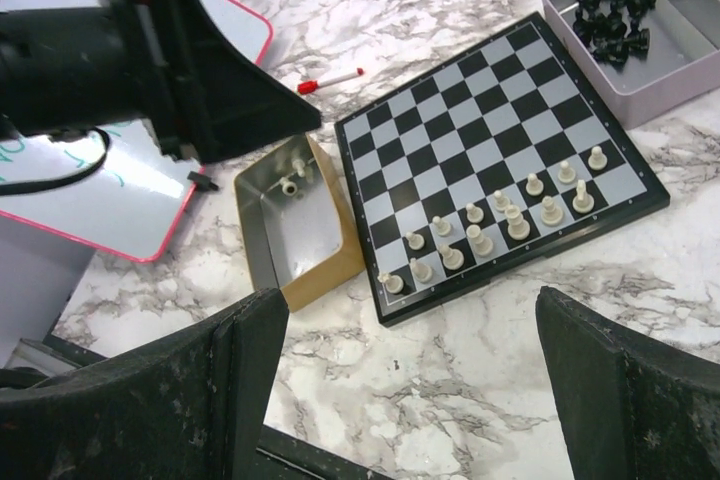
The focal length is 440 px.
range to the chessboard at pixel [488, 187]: 43.0cm
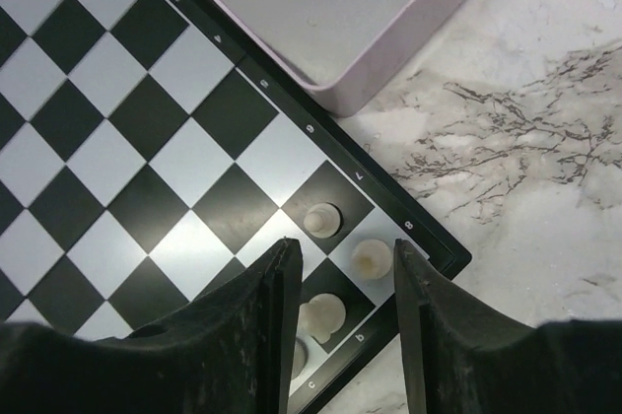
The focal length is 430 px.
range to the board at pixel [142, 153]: 20.9cm
